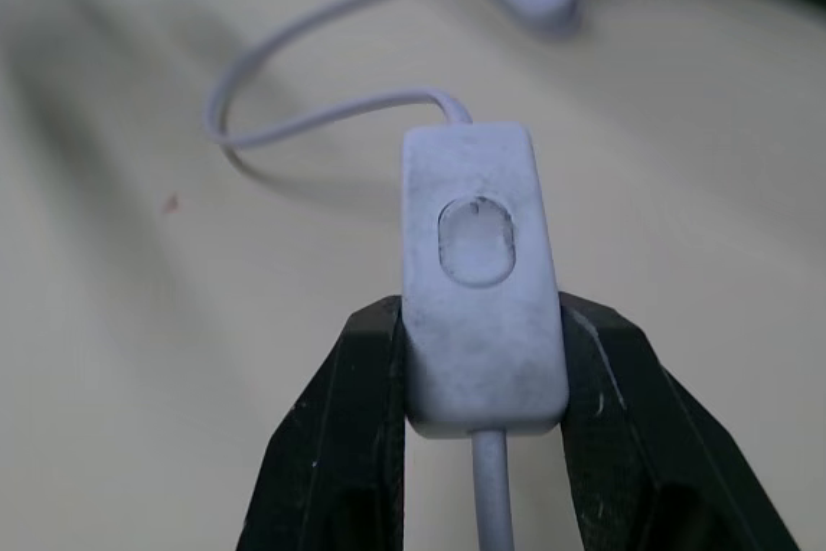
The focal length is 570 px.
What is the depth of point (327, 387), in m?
0.07
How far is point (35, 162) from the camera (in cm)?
21.7
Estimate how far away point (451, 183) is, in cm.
9.4
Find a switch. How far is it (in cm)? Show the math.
Position in the image: (477, 274)
Endpoints: (438, 241), (513, 241)
Span in the image = 513 − 438 = 75 px
Real span ≈ 1.2 cm
Depth = focal length × real span ÷ span in the image = 570 × 1.2 ÷ 75 = 9.1 cm
